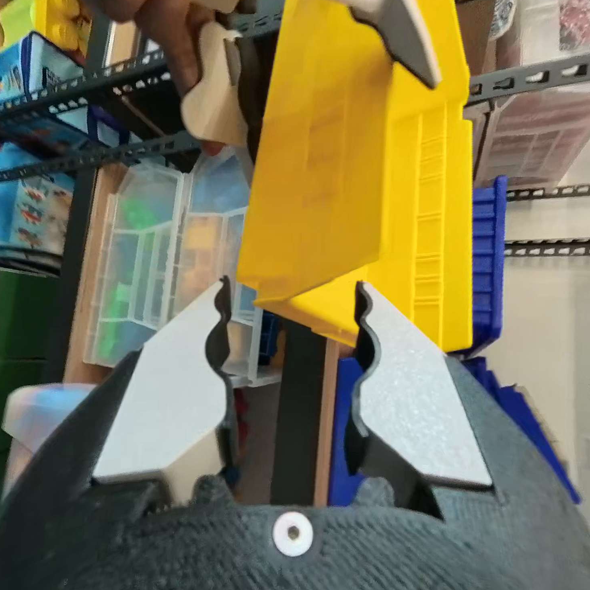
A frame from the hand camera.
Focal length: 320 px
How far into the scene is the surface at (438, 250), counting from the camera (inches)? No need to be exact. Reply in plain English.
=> The surface at (438, 250) lies at roughly 13in from the camera.
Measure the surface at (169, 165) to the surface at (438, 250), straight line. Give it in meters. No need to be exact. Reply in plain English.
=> Measured point to point, the surface at (169, 165) and the surface at (438, 250) are 0.49m apart.
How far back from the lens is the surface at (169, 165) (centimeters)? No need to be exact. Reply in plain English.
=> The surface at (169, 165) has a depth from the camera of 60cm.
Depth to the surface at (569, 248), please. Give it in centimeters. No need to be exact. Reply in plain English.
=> The distance between the lens and the surface at (569, 248) is 82cm.
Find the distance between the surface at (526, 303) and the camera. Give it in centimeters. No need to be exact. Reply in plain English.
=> The surface at (526, 303) lies at roughly 86cm from the camera.
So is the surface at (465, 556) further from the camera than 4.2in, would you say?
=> No
